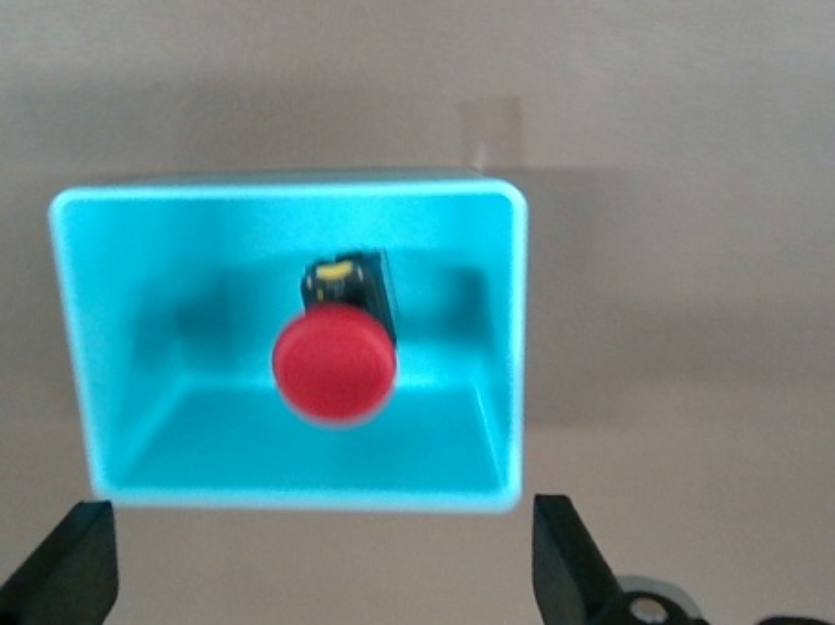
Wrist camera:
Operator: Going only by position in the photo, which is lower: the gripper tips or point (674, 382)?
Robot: In the photo, the gripper tips appear lower than point (674, 382).
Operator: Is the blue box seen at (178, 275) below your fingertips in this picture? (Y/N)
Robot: N.
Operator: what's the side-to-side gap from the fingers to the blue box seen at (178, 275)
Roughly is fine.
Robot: 3 inches to the left, more or less.
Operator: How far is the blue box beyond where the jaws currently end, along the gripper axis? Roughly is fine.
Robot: 5 inches along the approach axis.
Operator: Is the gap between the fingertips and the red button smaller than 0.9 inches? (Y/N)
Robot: N
